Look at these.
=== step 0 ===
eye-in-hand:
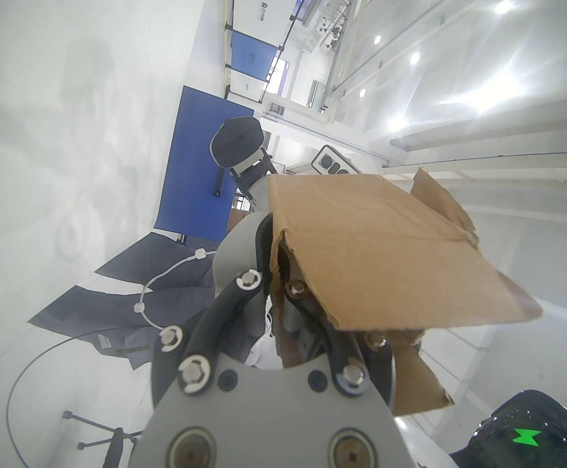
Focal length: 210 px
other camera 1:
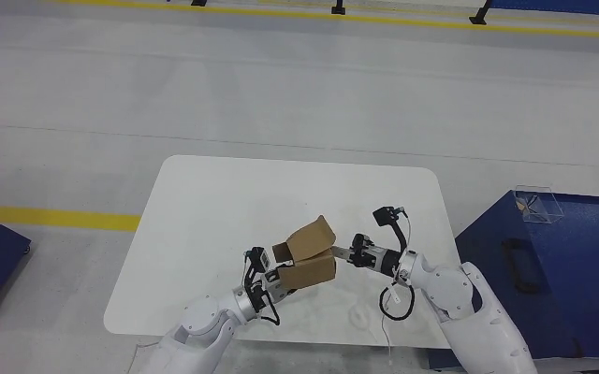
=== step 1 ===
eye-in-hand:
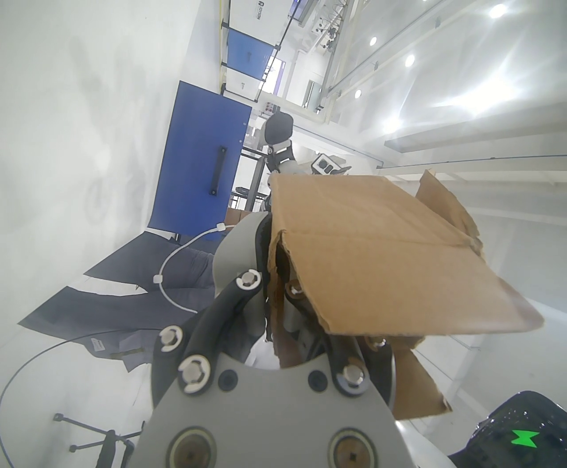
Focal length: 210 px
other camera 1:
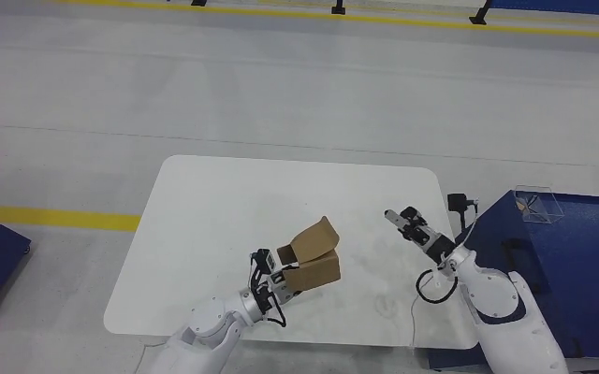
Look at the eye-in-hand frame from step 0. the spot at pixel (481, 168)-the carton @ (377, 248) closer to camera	The carton @ (377, 248)
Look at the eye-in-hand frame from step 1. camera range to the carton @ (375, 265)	3 in
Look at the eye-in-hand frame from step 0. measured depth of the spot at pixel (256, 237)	5 in
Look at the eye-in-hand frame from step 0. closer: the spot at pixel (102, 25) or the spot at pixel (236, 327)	The spot at pixel (236, 327)
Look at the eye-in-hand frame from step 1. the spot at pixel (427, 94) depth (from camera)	168 in
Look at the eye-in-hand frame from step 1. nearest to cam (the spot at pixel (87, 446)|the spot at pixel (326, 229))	The spot at pixel (326, 229)
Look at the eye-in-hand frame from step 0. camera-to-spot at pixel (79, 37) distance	6 in
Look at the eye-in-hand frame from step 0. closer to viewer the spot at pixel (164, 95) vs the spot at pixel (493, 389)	The spot at pixel (164, 95)
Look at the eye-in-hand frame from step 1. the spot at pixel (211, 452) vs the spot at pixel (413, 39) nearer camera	The spot at pixel (211, 452)
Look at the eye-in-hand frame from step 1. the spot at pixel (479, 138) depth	154 in
